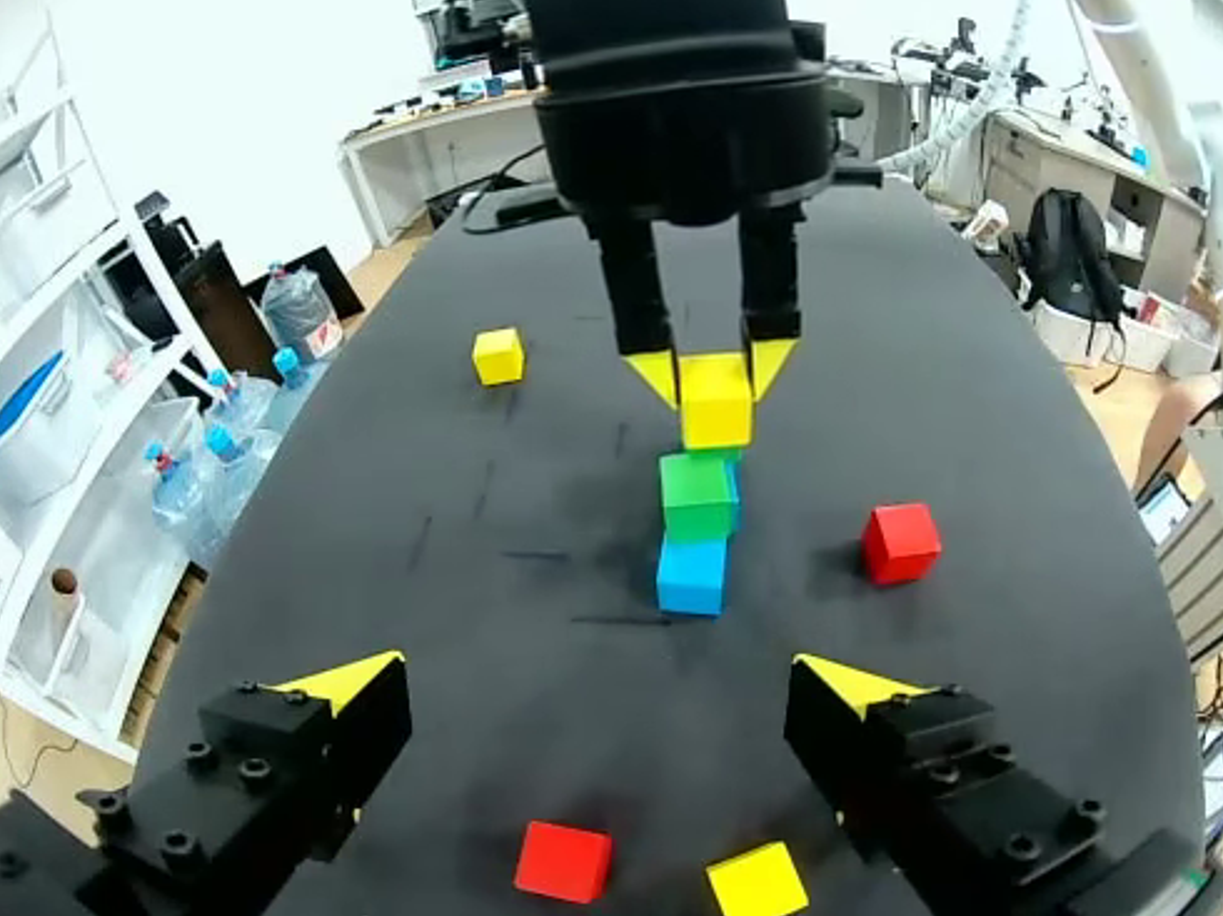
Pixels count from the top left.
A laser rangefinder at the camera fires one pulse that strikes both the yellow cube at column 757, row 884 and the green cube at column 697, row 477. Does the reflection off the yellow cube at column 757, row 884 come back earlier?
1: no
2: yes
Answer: 2
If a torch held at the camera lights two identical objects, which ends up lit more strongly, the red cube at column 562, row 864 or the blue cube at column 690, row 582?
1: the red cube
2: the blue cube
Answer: 1
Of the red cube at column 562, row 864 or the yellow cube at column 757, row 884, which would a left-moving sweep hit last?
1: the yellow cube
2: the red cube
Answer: 2
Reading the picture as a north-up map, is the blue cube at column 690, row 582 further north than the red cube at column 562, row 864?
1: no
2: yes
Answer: 2
